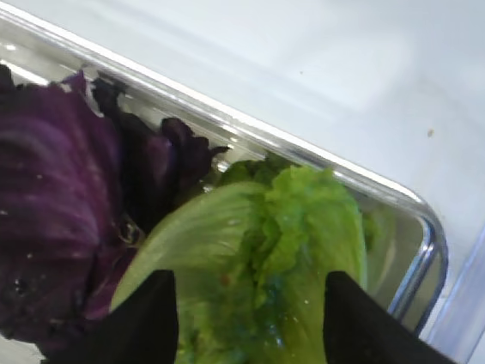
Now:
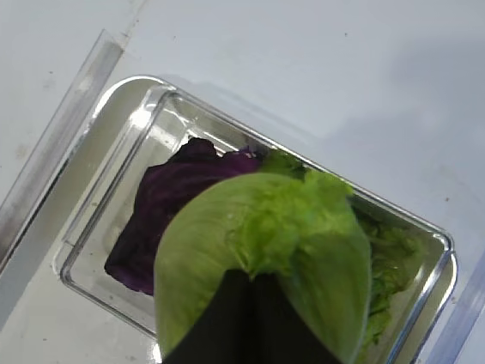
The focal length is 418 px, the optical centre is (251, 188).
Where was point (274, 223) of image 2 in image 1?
moved
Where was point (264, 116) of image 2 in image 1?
[124, 16]
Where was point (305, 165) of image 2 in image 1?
[183, 98]
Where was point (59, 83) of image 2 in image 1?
out of view
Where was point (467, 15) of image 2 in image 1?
out of view
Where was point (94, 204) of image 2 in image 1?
out of view
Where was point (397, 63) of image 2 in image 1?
out of view
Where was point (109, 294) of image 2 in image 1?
out of view
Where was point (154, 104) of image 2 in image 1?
out of view
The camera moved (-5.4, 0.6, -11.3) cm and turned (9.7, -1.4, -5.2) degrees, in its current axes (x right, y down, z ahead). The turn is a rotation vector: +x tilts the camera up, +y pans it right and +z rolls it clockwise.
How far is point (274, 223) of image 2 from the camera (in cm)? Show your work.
Same point in image 1: it moved, so can't triangulate
Estimated depth ≈ 11.9 cm
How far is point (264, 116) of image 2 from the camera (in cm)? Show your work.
Same point in image 1: (124, 16)
Lens distortion: small
Without the rotation = (124, 16) rotated by (-9.7, 1.4, 5.2) degrees = (154, 85)
Disparity in x = 154 - 264 = -110 px
Pixels from centre = 154 - 251 = -97 px
Depth = (focal length × move right - pixels from centre × move ahead) / disparity = (418 × (-5.4) - (-97) × (-11.3)) / (-110) = (-2257.2 - 1096.1) / (-110) = -3353.3 / (-110) = 30.5 cm
